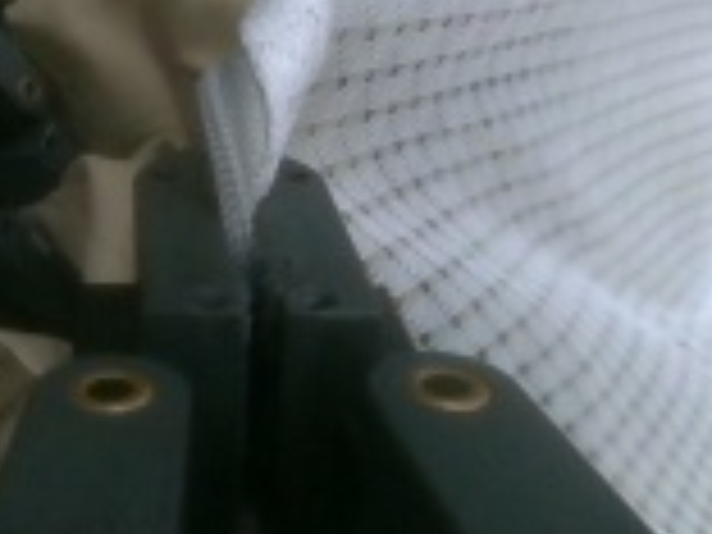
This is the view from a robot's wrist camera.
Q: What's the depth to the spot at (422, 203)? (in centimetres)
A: 20.2 centimetres
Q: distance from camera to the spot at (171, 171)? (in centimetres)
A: 10.5 centimetres
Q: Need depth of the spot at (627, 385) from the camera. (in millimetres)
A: 245 millimetres
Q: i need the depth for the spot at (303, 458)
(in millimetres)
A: 82 millimetres
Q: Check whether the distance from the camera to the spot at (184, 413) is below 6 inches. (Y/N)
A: Y
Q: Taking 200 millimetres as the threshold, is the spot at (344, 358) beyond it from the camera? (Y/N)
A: N
